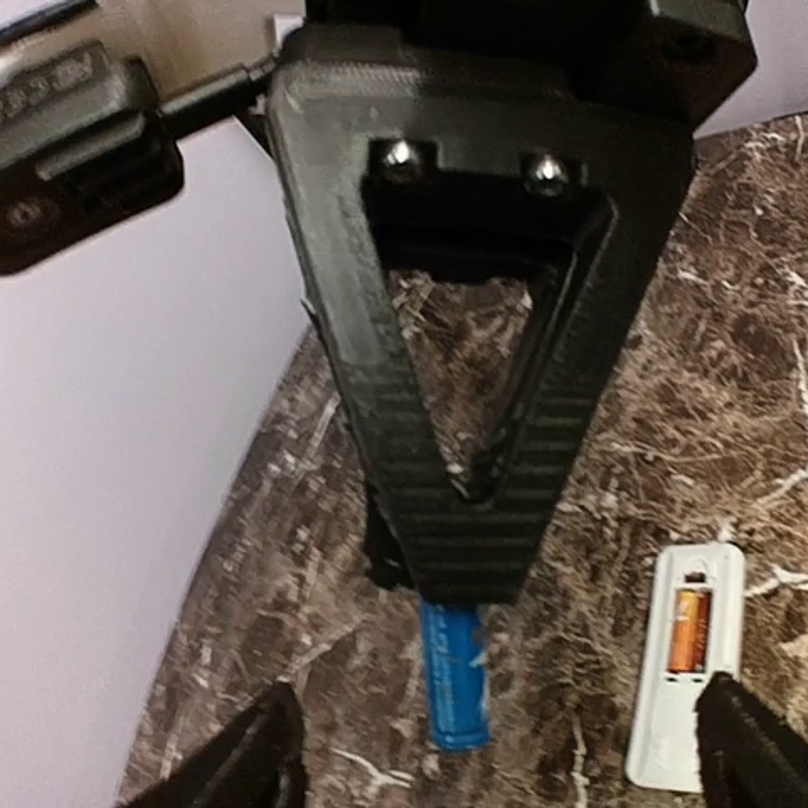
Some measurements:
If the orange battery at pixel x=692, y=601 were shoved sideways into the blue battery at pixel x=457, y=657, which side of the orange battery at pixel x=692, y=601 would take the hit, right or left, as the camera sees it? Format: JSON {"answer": "left"}
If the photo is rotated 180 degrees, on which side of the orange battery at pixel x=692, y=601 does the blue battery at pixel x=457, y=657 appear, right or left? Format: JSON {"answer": "right"}
